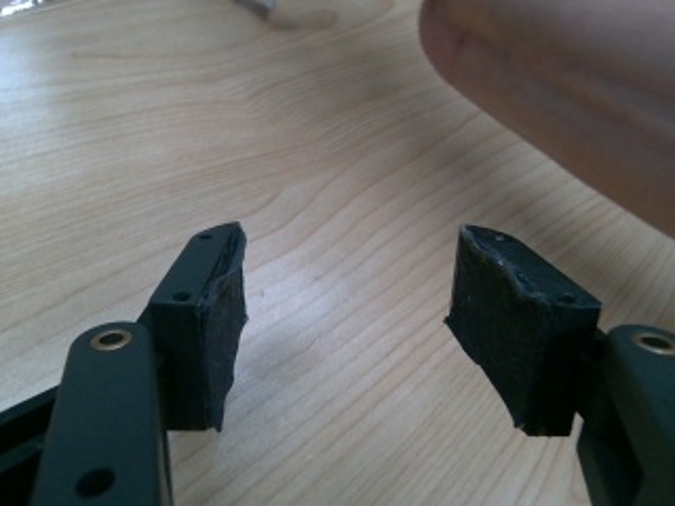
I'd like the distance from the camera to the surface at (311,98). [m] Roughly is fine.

Approx. 0.20m.

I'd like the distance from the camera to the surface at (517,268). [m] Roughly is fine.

Approx. 0.08m.

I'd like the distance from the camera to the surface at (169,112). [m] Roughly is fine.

Approx. 0.17m.

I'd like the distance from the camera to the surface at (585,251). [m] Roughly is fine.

Approx. 0.20m.

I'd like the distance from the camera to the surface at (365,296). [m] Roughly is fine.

Approx. 0.15m.

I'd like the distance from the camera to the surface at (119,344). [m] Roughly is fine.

Approx. 0.07m.

